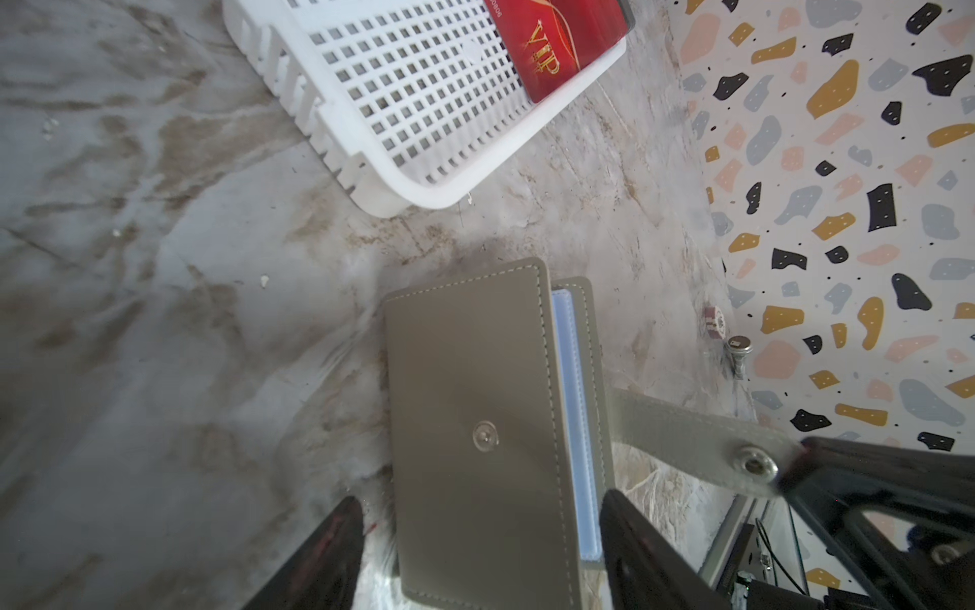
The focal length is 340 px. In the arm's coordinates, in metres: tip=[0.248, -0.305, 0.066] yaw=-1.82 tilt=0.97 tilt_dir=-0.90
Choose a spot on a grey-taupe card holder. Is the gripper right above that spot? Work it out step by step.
Grey-taupe card holder: at (475, 422)
Going straight down, the gripper lands at: (440, 498)
Gap right in the picture: about 0.003 m
Gap up in the picture: about 0.022 m
Picture right, in the arm's axes = (cos(yaw), sin(yaw)) = (cos(-1.82), sin(-1.82)) = (-0.247, -0.969)
Picture up, in the arm's axes = (-sin(yaw), cos(yaw)) = (0.969, -0.247)
Move = gap right * picture right + gap up * picture up = 0.003 * (-0.247, -0.969) + 0.022 * (0.969, -0.247) = (0.021, -0.008) m
Target = tip + move = (0.248, -0.305) + (0.021, -0.008) = (0.269, -0.313) m
Length of the move = sqrt(0.021^2 + (-0.008)^2) = 0.022 m
Lined up (within 0.02 m)? 0.022 >= 0.02, so no
